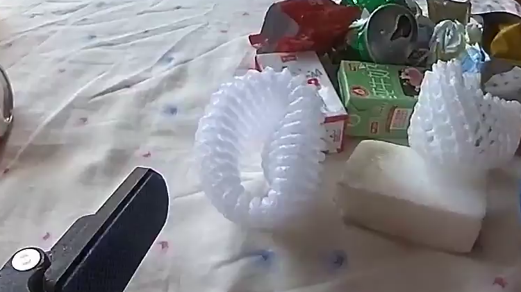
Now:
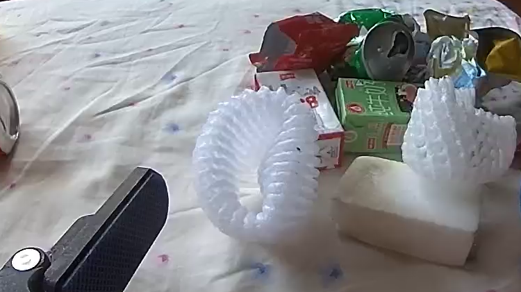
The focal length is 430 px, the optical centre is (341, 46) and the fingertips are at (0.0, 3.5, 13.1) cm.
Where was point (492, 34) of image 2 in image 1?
[497, 18]
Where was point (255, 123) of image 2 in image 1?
[259, 105]
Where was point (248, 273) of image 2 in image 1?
[251, 260]
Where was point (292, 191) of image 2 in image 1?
[298, 176]
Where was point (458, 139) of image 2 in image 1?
[466, 123]
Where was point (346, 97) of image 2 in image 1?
[349, 80]
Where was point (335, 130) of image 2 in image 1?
[339, 113]
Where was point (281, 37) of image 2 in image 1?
[283, 18]
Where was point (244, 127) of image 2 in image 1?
[248, 110]
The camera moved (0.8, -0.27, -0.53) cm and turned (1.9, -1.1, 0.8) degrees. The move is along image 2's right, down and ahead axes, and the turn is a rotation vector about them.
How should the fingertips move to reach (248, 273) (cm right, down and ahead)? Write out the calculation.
Same point in image 1: (251, 260)
Lens distortion: too large to triangulate
Depth by eye ≈ 19.7 cm
Right of the camera ≈ -4.8 cm
Down from the camera ≈ 11.8 cm
Offset = (right, down, depth) − fingertips = (-4.8, 11.8, 19.7) − (0.0, 3.5, 13.1) = (-4.8, 8.3, 6.6) cm
Would the fingertips close on that exact spot? no
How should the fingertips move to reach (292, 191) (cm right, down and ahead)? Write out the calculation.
Same point in image 1: (298, 176)
Lens distortion: too large to triangulate
Depth by eye ≈ 18.7 cm
Right of the camera ≈ -2.3 cm
Down from the camera ≈ 6.6 cm
Offset = (right, down, depth) − fingertips = (-2.3, 6.6, 18.7) − (0.0, 3.5, 13.1) = (-2.3, 3.1, 5.6) cm
Would the fingertips close on that exact spot? no
